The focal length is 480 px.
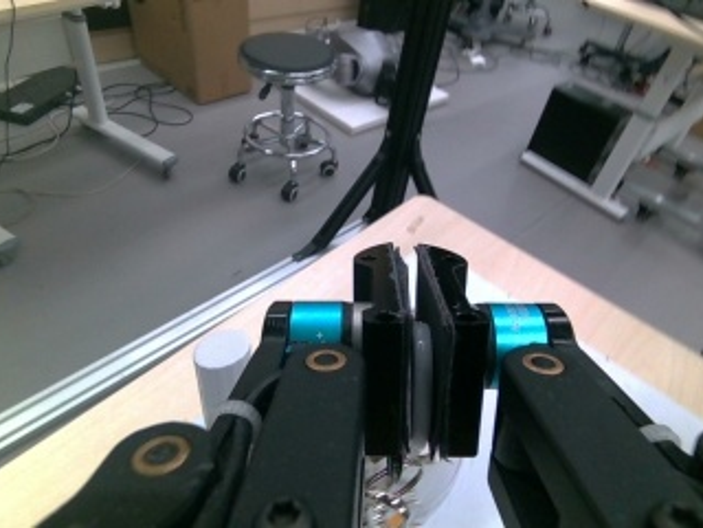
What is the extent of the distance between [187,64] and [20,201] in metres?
0.900

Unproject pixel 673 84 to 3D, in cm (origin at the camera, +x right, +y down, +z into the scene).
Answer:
(110.6, -61.5, 160.3)

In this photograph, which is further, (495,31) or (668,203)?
(495,31)

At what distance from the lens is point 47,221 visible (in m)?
1.462

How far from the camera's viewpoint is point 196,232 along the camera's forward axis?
1.514 metres

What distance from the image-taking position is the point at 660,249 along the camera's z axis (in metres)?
1.778

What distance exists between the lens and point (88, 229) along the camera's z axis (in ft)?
4.791

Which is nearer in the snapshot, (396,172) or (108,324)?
(108,324)

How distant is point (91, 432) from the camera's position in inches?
16.34

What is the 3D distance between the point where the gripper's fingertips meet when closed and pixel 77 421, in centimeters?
42.0

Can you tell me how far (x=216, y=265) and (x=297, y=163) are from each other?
2.012 feet

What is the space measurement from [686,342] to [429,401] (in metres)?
1.712

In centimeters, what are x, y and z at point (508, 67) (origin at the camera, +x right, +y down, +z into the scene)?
(98.9, -123.7, 296.9)

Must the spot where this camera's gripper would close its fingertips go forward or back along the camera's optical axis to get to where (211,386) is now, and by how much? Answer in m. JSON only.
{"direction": "forward", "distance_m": 0.053}

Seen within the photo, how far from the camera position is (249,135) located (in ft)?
5.783

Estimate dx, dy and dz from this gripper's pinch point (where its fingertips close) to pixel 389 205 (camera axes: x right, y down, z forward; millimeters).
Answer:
(113, -196, 1434)

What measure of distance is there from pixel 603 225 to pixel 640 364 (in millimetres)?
1476

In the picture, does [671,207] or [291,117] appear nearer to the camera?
[291,117]

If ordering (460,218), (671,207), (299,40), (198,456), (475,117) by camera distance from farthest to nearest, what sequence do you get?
(475,117), (671,207), (299,40), (460,218), (198,456)

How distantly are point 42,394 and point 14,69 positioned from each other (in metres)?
1.020

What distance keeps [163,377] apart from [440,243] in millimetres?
390

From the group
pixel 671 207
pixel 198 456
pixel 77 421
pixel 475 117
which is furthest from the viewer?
pixel 475 117

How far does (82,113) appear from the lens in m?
1.842

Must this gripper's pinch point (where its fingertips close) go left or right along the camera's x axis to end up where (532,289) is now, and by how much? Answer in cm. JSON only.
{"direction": "right", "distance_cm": 22.5}

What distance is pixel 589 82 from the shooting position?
2985 millimetres

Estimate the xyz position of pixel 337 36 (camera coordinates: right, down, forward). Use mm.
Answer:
(-67, -1074, 2247)

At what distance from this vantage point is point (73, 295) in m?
1.280
